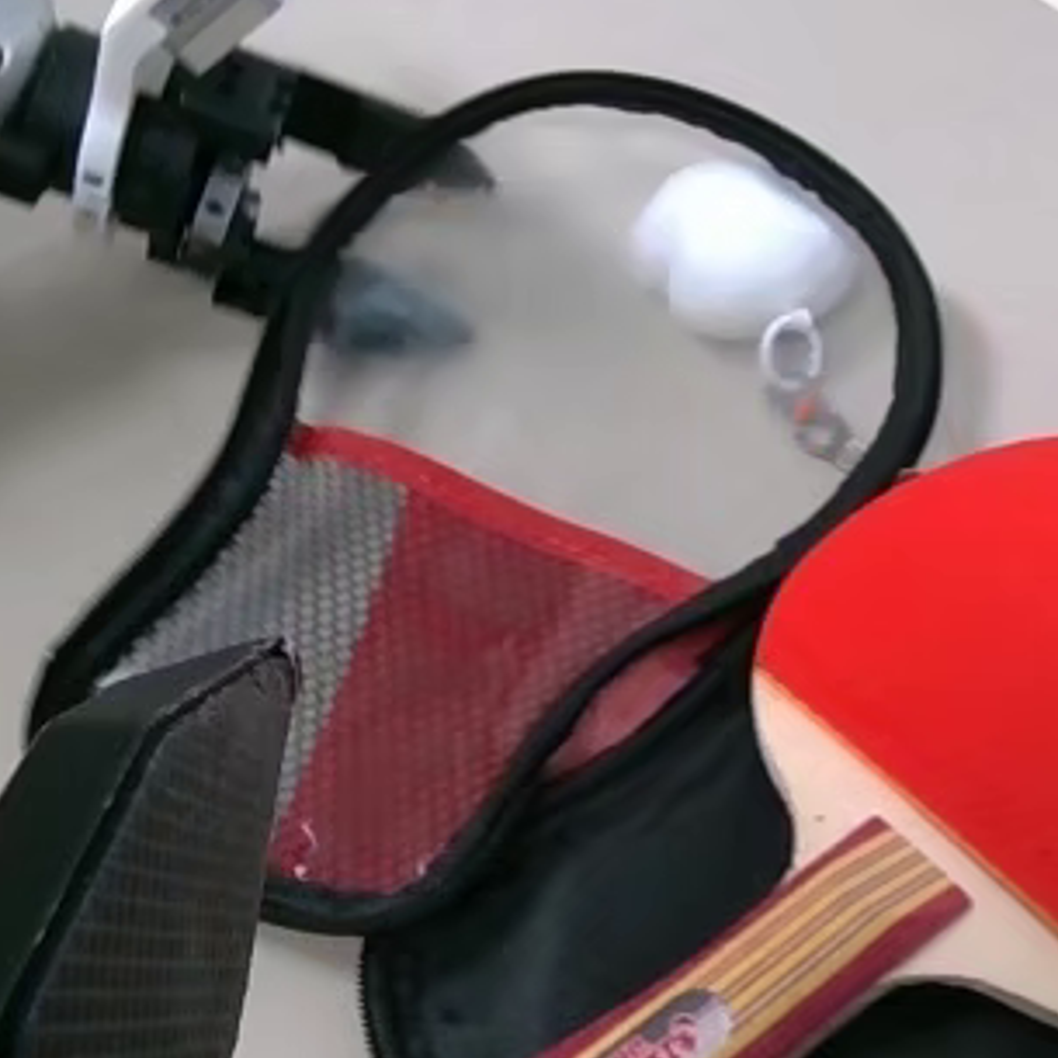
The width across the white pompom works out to 6 cm.
